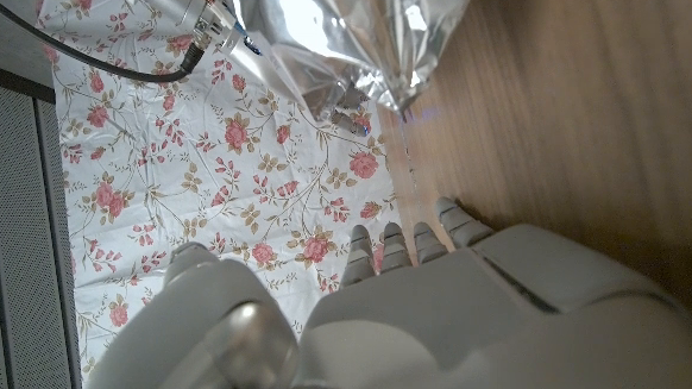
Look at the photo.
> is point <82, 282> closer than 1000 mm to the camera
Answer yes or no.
Yes.
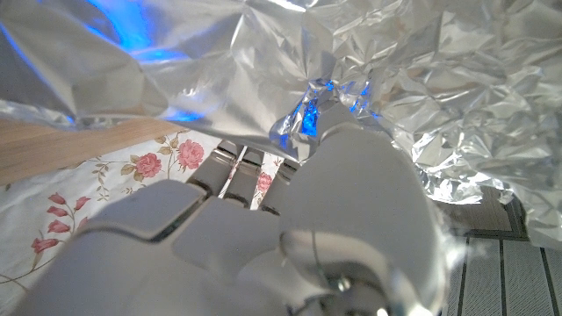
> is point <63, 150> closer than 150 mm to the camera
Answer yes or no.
No.
